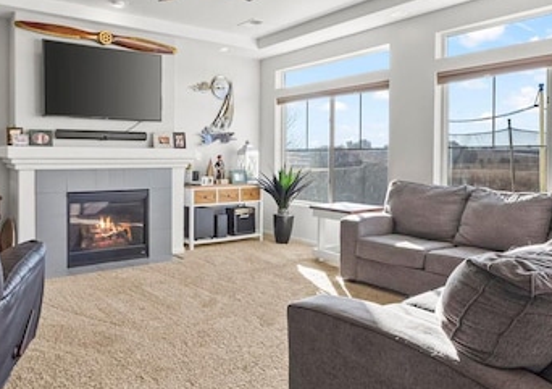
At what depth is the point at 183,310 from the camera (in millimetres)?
3311

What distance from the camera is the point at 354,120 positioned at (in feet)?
18.9

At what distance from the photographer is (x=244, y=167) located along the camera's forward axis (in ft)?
20.7

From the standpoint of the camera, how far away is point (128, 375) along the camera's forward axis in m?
2.29

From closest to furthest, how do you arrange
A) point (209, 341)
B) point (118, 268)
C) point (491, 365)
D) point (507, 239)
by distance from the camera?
1. point (491, 365)
2. point (209, 341)
3. point (507, 239)
4. point (118, 268)

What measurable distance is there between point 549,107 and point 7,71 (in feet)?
16.1

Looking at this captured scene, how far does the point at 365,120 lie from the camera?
565 centimetres

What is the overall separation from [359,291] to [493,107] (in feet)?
6.85

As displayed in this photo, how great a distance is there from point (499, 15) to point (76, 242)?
4.33 meters

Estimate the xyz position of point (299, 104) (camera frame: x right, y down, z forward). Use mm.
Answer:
(260, -1202, 6361)

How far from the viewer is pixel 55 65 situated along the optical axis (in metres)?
4.33

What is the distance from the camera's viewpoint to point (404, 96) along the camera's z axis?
501 centimetres

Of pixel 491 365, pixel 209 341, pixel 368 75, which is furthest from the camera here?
pixel 368 75

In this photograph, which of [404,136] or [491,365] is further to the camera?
[404,136]

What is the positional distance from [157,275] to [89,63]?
226cm

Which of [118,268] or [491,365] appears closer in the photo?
[491,365]

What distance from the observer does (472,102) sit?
470 centimetres

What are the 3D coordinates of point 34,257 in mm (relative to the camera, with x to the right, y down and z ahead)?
(-1192, 311, 2158)

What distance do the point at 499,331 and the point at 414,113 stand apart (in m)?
3.93

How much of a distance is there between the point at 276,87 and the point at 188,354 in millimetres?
4550

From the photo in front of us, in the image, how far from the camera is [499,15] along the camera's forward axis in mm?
4325

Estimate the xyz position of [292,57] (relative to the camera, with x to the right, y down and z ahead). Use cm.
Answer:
(17, -177, 616)
